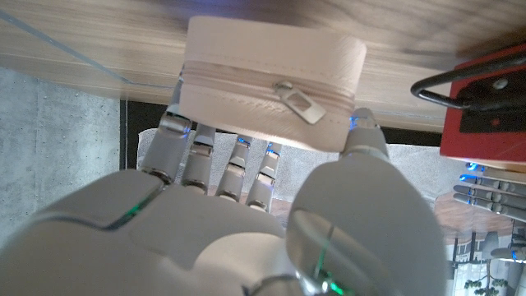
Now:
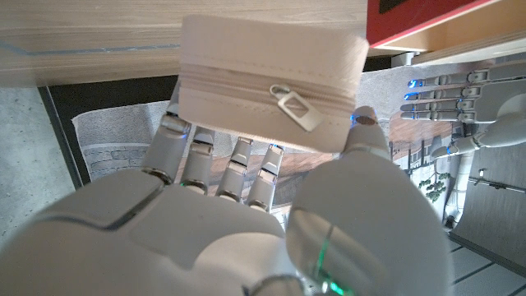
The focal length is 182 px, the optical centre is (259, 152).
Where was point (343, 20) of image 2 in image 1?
[403, 104]
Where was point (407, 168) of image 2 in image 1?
[451, 259]
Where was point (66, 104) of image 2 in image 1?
[136, 118]
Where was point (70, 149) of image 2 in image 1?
[126, 153]
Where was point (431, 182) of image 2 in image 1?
[481, 285]
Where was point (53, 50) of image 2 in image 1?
[149, 84]
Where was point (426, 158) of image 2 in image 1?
[476, 254]
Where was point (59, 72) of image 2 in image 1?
[142, 95]
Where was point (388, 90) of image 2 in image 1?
[436, 169]
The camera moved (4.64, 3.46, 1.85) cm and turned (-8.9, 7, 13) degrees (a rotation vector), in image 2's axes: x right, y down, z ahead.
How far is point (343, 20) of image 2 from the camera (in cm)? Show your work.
Same point in image 1: (403, 104)
Lens distortion: small, but non-square pixels can throw off triangulation
Depth: about 35.0 cm
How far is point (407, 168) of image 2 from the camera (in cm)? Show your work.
Same point in image 1: (451, 259)
Lens distortion: small, but non-square pixels can throw off triangulation
Depth: about 85.4 cm
